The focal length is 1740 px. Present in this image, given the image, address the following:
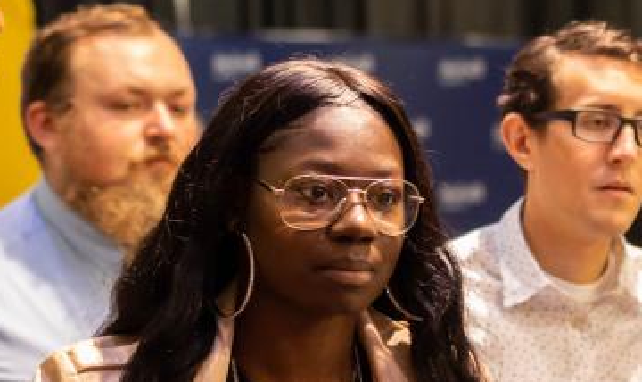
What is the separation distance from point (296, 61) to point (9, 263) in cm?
139

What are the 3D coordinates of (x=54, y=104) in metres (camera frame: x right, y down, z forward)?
(-0.57, -0.19, 3.76)

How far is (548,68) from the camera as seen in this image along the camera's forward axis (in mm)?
3282

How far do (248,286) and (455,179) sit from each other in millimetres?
4615

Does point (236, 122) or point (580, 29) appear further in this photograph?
point (580, 29)

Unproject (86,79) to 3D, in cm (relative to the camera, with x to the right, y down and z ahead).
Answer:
(-50, -24, 372)

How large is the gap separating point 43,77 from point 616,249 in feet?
4.30

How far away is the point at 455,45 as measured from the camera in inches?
273

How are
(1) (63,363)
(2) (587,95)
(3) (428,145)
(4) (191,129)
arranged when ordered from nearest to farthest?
(1) (63,363) < (2) (587,95) < (4) (191,129) < (3) (428,145)

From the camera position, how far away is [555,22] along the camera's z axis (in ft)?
26.0

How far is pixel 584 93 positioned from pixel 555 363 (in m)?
0.50

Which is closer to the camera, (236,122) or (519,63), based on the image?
(236,122)

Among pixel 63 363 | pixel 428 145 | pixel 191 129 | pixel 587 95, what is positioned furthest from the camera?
pixel 428 145

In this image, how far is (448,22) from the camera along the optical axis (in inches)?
307

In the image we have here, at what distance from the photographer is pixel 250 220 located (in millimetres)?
2228

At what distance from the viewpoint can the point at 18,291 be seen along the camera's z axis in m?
3.50

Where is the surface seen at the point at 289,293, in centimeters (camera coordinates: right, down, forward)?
(-4, 13, 219)

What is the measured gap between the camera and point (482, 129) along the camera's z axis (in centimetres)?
684

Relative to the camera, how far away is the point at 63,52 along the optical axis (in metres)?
3.79

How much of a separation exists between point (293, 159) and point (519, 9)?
19.1 feet

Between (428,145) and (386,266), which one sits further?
(428,145)

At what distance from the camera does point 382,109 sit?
229 centimetres

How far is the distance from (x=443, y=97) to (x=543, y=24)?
50.1 inches
